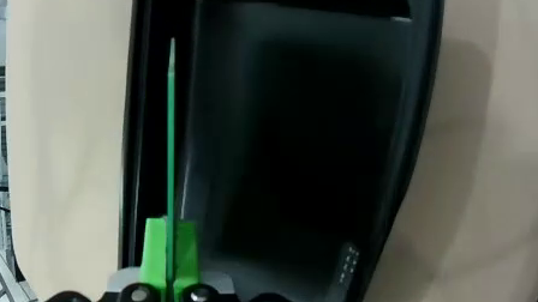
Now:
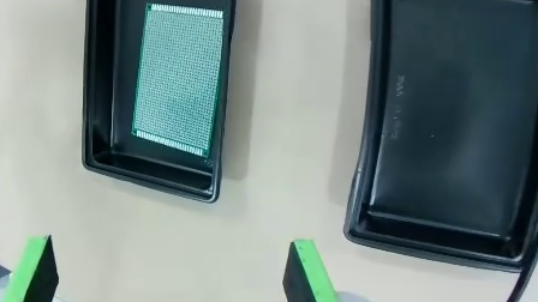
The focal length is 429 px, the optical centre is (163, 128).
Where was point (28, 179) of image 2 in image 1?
[84, 262]
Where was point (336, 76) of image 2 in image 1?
out of view
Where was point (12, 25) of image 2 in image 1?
[74, 52]
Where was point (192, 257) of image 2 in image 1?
out of view
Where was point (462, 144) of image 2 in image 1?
out of view
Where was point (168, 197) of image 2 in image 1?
out of view
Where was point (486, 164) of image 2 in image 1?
out of view
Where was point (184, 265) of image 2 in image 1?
out of view
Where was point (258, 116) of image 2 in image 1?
out of view
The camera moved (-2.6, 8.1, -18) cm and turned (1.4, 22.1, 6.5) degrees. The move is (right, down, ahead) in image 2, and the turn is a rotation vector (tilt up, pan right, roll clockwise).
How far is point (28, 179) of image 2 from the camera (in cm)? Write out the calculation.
In image 1: (84, 262)
Lens distortion: too large to triangulate
Estimated depth: about 49.0 cm
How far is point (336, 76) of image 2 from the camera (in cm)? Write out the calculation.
In image 1: out of view, so can't triangulate
Estimated depth: about 28.7 cm
